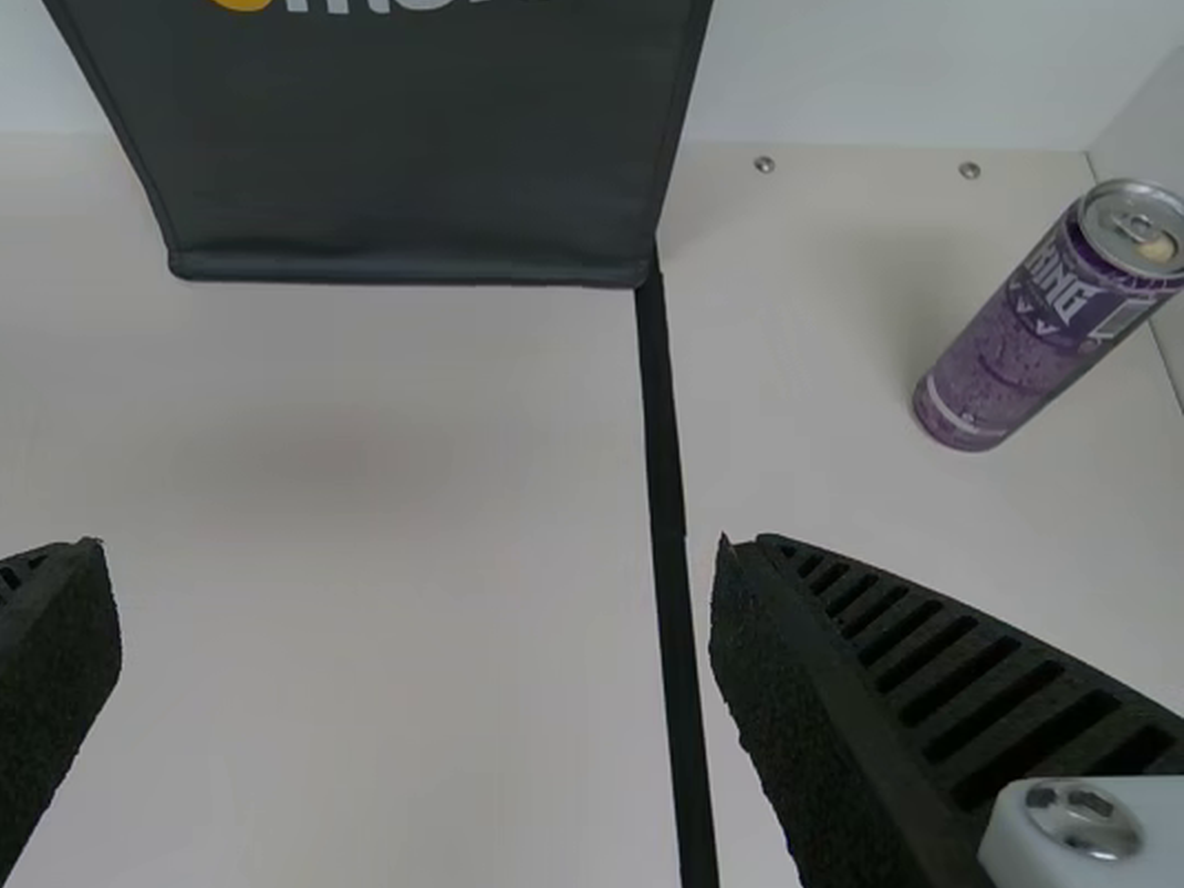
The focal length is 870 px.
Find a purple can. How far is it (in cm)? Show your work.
Pixel: (1052, 322)
Endpoints: (1015, 270), (1095, 361)
Span in pixels = sqrt((1095 - 1015)^2 + (361 - 270)^2) = 121 px
True span ≈ 5.7 cm
Distance from the camera = focal length * true span / span in pixels = 870 * 5.7 / 121 = 41.0 cm
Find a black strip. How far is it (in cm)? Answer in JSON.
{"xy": [669, 530], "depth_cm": 47.1}
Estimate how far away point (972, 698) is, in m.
0.079
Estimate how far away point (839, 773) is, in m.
0.078
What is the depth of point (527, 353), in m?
0.518
